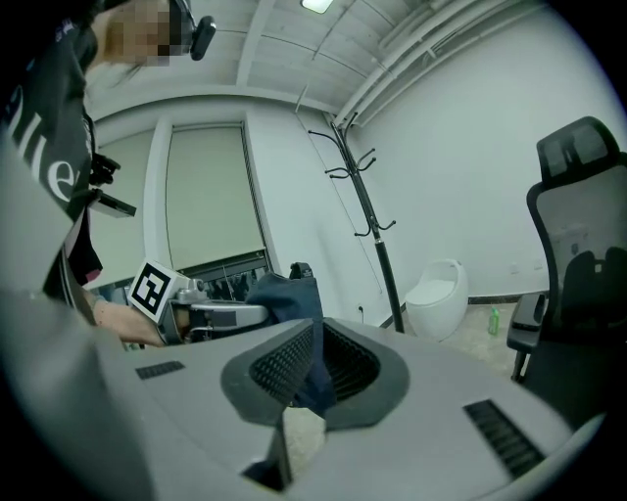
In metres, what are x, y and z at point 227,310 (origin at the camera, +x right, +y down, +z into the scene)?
(-0.109, 0.080, 0.161)

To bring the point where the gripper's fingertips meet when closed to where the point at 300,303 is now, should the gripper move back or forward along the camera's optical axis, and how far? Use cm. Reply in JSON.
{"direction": "forward", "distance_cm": 8.0}

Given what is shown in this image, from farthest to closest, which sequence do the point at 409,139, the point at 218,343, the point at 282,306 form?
the point at 409,139, the point at 282,306, the point at 218,343

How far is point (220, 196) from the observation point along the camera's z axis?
1.136 m

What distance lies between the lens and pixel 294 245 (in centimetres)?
116.3

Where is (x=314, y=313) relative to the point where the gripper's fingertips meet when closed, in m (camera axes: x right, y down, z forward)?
(0.007, 0.038, 0.085)

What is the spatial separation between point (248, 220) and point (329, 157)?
114.5cm

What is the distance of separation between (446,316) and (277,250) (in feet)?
4.756

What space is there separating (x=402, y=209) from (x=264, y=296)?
204.4cm

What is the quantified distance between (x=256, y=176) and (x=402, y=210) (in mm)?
1750

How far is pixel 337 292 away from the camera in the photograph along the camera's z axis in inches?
49.68

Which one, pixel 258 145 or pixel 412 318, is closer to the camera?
pixel 412 318

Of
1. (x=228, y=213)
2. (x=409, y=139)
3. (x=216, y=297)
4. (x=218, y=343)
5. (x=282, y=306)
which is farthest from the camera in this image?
(x=409, y=139)

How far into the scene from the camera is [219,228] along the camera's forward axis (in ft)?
3.614

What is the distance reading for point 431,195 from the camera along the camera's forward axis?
4.537 ft

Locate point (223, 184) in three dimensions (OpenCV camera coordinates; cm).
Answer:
(-82.5, -57.1, 116.2)

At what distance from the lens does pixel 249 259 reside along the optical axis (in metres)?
1.198

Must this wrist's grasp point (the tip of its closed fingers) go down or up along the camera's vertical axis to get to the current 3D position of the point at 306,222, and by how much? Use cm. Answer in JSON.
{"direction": "up", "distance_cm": 26.3}

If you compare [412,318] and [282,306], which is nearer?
[282,306]

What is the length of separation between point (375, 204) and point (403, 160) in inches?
26.09

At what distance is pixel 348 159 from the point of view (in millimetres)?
749

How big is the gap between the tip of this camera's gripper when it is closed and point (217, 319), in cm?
12.9

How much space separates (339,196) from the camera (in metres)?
1.481

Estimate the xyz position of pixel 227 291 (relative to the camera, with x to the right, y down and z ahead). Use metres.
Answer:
(-0.711, 0.359, 1.083)

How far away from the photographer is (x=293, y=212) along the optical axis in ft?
3.968

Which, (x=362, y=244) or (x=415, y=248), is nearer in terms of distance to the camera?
(x=362, y=244)

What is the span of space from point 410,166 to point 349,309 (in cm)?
177.7
